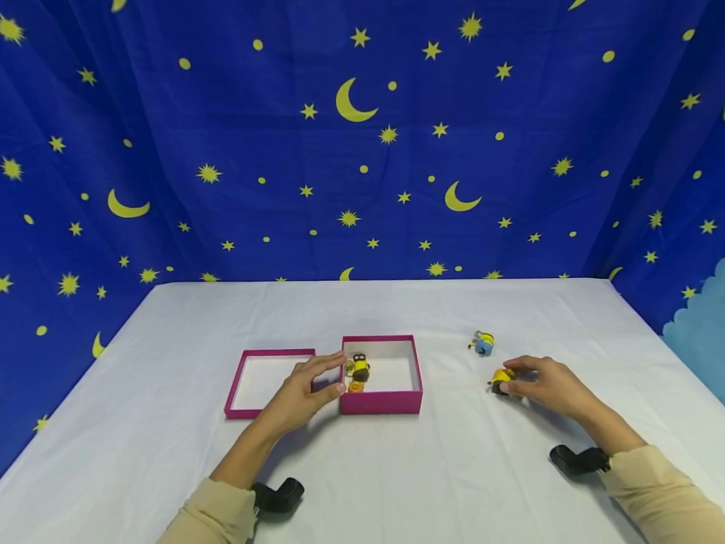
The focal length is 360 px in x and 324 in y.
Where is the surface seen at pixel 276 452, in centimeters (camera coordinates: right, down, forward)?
(-11.6, 27.0, 47.8)

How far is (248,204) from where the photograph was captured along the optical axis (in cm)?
68.3

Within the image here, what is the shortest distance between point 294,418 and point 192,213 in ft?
1.542

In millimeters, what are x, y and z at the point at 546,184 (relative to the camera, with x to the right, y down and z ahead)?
(342, -181, 668)

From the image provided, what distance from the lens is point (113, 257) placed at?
0.669 meters

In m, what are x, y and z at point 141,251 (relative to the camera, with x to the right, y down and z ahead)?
(-0.453, -0.046, 0.728)

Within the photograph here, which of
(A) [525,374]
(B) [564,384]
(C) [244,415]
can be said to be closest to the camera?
(B) [564,384]

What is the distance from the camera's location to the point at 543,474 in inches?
18.11

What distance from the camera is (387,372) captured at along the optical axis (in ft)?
1.909

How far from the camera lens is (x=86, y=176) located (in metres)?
0.587

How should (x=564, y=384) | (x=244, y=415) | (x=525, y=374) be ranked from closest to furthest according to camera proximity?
1. (x=564, y=384)
2. (x=244, y=415)
3. (x=525, y=374)

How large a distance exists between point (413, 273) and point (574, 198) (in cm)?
35.2

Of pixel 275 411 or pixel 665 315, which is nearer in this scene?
pixel 275 411

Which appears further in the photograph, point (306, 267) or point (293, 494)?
point (306, 267)

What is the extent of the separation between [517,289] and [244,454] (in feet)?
2.059

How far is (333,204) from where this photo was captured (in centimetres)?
70.0

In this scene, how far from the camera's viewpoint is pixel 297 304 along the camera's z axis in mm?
744

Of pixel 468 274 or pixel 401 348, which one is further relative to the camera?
pixel 468 274

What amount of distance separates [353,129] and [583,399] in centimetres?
55.3

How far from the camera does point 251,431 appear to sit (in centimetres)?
41.4

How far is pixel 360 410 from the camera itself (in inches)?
20.63

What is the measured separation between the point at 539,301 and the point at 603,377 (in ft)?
0.669

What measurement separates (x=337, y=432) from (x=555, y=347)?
408 mm
